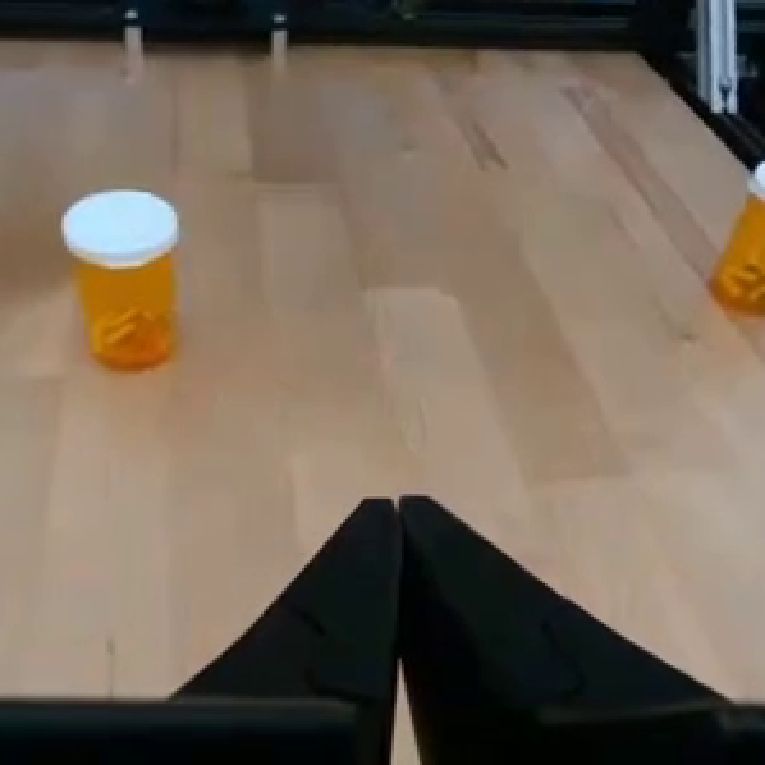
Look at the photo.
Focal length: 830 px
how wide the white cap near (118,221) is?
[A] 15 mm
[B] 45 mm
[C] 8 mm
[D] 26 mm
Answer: [B] 45 mm
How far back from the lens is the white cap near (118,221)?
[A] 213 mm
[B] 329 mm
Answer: [B] 329 mm
